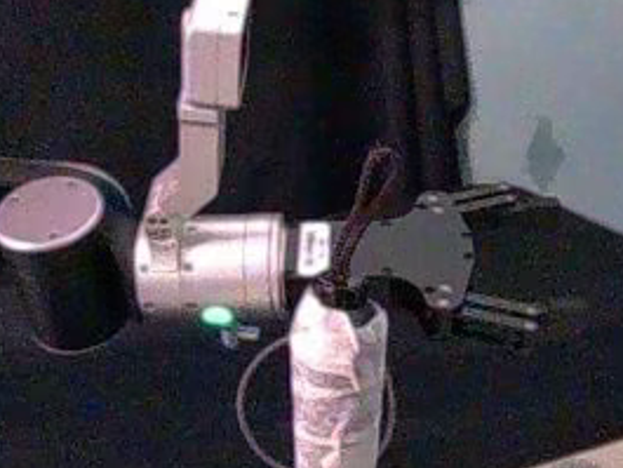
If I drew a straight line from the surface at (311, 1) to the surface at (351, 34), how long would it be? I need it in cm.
6.1

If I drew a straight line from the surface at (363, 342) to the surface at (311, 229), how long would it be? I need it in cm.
37.2

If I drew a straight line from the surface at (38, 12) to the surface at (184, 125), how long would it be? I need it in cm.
57.6

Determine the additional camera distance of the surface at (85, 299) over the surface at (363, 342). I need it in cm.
35.2

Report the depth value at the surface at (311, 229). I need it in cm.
49.6

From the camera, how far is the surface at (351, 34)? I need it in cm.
105.9

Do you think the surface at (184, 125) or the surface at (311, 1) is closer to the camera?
surface at (184, 125)

